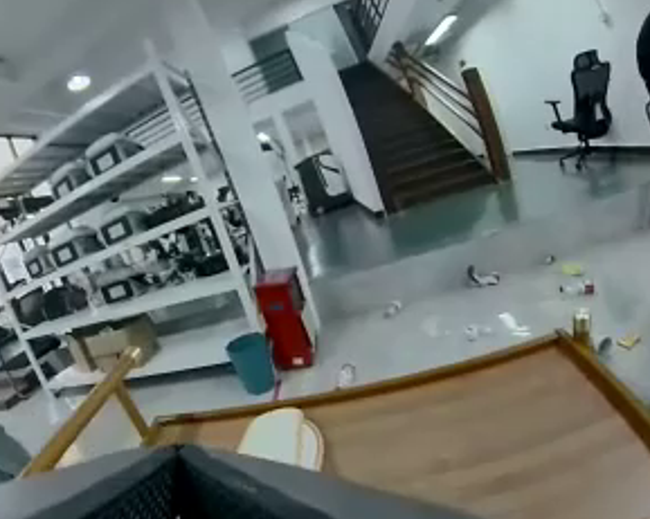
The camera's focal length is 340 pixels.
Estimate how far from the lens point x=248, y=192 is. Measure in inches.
approx. 83.4in
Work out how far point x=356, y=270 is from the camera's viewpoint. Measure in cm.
approx. 243.0cm
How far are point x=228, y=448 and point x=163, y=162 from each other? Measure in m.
approx. 1.926m
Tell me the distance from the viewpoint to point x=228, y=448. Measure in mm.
approx. 429mm
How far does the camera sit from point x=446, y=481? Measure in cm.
approx. 32.6cm
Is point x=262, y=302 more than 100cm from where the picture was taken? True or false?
true
